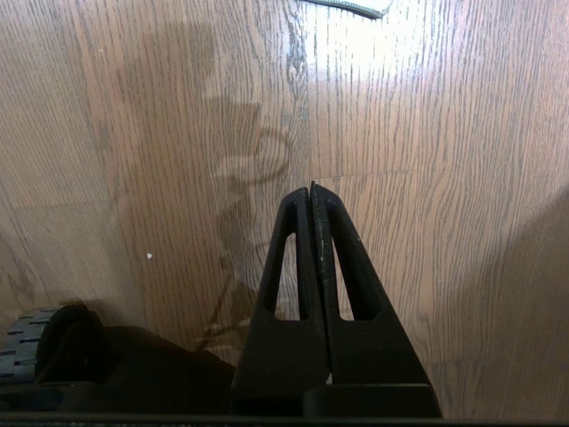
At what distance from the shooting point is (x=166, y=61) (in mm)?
407

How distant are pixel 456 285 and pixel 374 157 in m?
0.226

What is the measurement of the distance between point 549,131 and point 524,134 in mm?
32

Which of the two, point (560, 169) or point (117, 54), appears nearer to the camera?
point (117, 54)

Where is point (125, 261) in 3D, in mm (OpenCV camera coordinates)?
(-213, 63, 501)

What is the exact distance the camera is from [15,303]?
1.723 feet

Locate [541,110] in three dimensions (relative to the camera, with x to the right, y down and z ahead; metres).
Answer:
(0.299, -0.120, 0.445)

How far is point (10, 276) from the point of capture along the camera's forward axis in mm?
509

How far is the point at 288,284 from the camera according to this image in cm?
51.9

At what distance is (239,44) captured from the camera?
1.321ft

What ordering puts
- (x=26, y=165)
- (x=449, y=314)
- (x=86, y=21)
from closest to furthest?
(x=86, y=21) → (x=26, y=165) → (x=449, y=314)

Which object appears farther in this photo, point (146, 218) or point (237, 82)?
point (146, 218)

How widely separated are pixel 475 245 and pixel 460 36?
261 millimetres

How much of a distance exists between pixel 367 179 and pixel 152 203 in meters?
0.266

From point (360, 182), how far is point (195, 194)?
7.91 inches

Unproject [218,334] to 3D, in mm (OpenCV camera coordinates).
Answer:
(-98, 175, 551)

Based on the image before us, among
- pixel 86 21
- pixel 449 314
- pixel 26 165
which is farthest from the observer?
pixel 449 314

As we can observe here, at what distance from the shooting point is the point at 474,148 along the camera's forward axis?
45.7 centimetres

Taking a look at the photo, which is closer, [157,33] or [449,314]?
[157,33]

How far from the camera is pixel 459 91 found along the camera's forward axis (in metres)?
0.431

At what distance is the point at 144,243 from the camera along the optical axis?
0.491m

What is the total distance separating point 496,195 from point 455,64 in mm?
174

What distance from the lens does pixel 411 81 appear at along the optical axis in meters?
0.423
